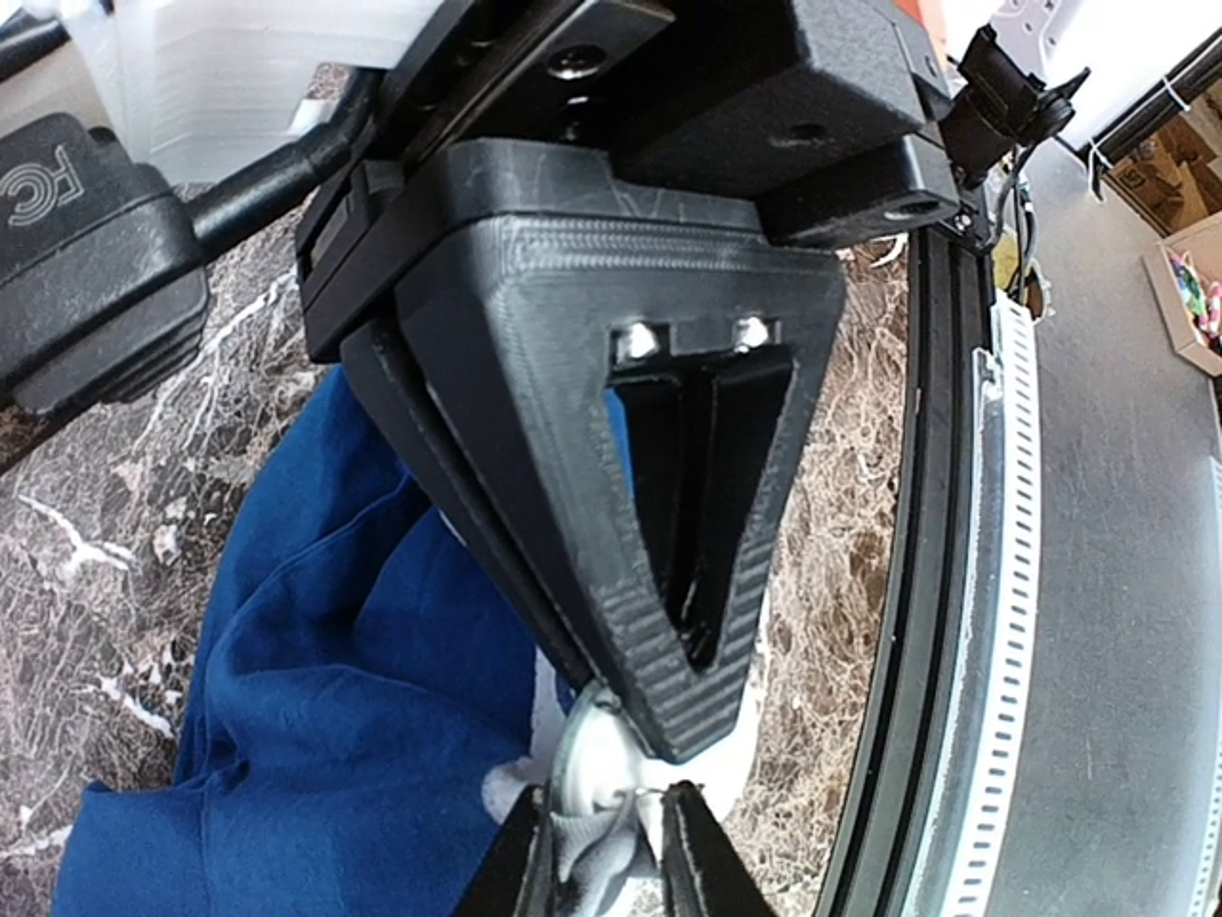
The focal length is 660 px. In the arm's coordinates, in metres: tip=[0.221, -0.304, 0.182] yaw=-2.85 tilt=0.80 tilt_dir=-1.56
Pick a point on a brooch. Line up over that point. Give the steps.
Brooch: at (596, 770)
Where the gripper would land: (491, 733)
Gap right in the picture ≈ -0.004 m
Gap up in the picture ≈ 0.007 m (as if seen from straight overhead; perspective puts the point's pixel below the landing spot)
Picture right, in the arm's axes = (cos(yaw), sin(yaw)) = (cos(-2.85), sin(-2.85)) = (-0.958, -0.287)
Picture up, in the arm's axes = (-sin(yaw), cos(yaw)) = (0.287, -0.958)
Move = gap right × picture right + gap up × picture up = -0.004 × (-0.958, -0.287) + 0.007 × (0.287, -0.958) = (0.006, -0.006) m
Goal = tip + move = (0.221, -0.304) + (0.006, -0.006) = (0.227, -0.310) m
Distance to move = √(0.006² + (-0.006)²) = 0.008 m
Lined up before moving (within 0.02 m)? 0.008 < 0.02, so yes
